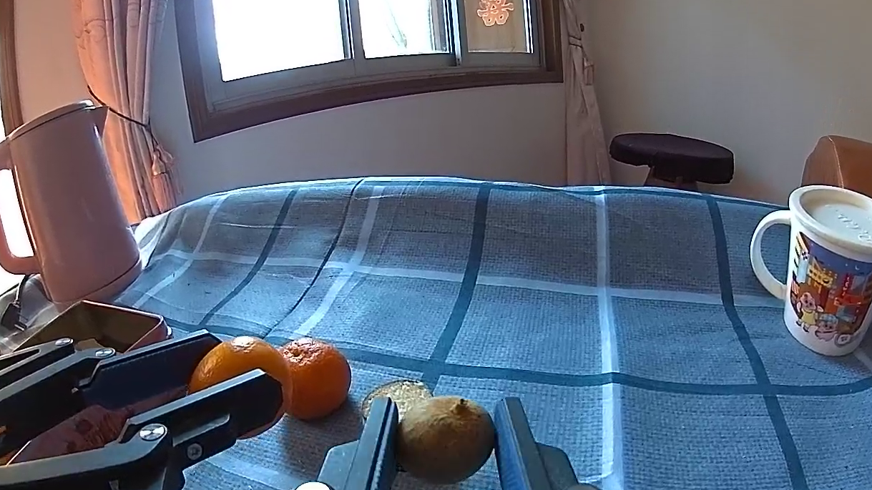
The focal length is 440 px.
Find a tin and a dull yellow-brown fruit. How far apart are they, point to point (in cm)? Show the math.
Tin: pixel (101, 323), depth ~ 29.0 cm
Dull yellow-brown fruit: pixel (445, 438), depth ~ 10.8 cm
Difference across the image ~ 28.9 cm
Depth difference = 29.0 - 10.8 = 18.2 cm
Distance = sqrt(difference across the image**2 + depth difference**2) = sqrt(28.9**2 + 18.2**2) = 34.2 cm
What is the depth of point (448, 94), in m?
1.628
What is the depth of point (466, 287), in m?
0.341
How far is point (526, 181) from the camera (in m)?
2.140
